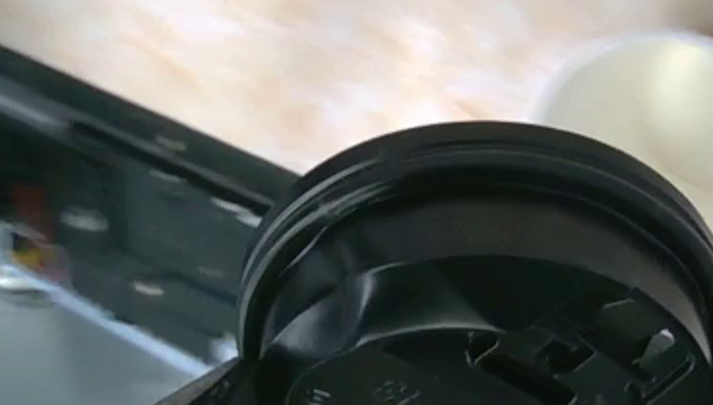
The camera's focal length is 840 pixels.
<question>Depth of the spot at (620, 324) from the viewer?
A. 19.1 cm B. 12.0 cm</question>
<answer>B</answer>
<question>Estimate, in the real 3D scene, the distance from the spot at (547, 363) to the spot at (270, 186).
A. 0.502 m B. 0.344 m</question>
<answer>B</answer>
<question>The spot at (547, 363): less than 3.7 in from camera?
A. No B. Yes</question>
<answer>A</answer>
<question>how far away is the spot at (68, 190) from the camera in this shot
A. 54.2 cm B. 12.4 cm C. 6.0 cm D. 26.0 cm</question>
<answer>A</answer>
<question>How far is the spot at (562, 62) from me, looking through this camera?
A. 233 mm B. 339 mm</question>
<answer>B</answer>
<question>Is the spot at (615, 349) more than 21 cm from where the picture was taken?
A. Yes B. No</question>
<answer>B</answer>
